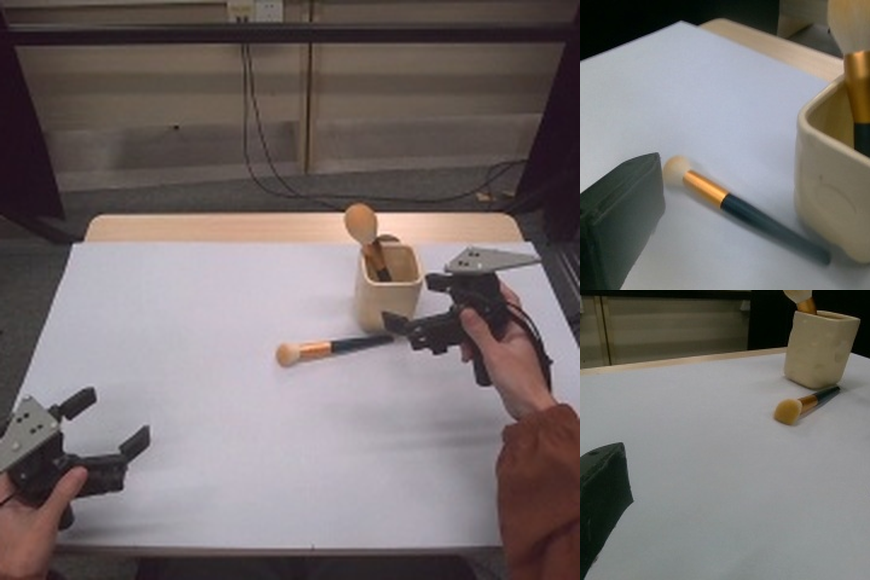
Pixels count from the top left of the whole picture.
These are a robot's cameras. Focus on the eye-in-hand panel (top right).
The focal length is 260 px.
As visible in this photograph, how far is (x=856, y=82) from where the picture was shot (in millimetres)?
159

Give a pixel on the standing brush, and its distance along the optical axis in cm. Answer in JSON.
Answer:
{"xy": [865, 67], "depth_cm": 15.3}

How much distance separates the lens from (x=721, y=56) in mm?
452

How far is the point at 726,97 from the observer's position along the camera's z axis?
1.201 feet

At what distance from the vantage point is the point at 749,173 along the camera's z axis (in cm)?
26.7

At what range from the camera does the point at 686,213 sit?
248 millimetres

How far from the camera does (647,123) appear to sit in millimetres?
351

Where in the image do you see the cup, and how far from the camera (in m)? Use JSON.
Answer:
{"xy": [863, 187], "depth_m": 0.132}

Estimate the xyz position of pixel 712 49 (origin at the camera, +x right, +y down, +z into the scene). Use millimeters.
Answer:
(-21, -172, 476)

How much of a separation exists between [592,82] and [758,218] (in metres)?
0.36

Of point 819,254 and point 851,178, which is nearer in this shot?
point 851,178

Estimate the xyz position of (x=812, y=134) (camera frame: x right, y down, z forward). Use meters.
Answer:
(0.049, -0.006, 0.143)

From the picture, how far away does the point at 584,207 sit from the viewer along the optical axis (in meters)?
0.06

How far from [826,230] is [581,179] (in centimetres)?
25.3

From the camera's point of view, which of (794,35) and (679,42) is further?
(794,35)

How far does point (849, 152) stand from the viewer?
0.13 meters

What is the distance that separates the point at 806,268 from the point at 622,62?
1.454ft

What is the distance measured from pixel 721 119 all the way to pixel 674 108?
2.85 inches

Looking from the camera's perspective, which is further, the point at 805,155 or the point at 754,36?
the point at 754,36
